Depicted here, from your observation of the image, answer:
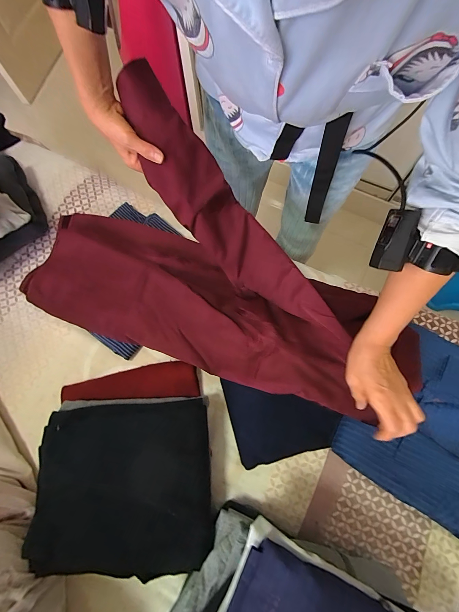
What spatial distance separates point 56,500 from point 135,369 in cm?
22.7

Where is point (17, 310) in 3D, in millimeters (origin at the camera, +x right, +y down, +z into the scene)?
(-462, 11, 600)

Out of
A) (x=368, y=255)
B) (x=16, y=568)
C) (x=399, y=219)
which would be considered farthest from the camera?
(x=368, y=255)

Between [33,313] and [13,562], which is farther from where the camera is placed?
[33,313]

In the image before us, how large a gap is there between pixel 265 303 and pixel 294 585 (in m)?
0.385

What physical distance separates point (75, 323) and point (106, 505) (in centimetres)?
32.4

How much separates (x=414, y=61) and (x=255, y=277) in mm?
365

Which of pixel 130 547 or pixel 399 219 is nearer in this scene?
pixel 399 219

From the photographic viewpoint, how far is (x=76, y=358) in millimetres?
564

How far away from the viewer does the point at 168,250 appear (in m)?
0.596

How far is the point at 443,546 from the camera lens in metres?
0.467

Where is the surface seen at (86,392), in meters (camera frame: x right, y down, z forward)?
(-0.279, 0.168, 0.536)

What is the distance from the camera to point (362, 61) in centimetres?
20.4

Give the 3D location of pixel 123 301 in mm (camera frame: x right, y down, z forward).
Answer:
(-213, -10, 550)

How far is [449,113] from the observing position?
25.7 cm

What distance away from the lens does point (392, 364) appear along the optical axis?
14.93 inches

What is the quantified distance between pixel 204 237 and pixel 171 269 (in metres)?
0.104

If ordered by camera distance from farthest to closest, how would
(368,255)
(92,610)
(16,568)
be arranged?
(368,255)
(92,610)
(16,568)

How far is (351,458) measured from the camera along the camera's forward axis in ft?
1.505

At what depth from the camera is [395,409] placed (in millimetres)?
355

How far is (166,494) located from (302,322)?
0.356 m

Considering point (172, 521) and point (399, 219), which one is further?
point (172, 521)

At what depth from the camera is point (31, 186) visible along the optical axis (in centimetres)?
69.7
